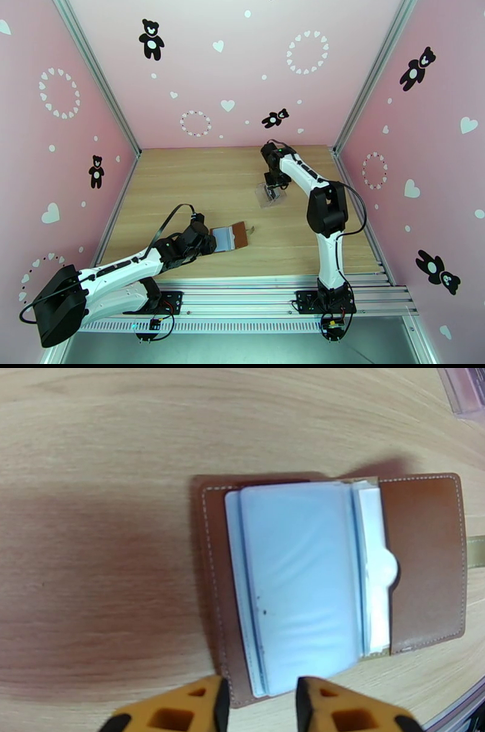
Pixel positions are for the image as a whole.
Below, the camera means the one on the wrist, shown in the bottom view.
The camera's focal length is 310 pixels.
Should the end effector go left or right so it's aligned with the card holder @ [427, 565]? right
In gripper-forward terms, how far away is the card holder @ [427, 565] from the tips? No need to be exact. 7 cm
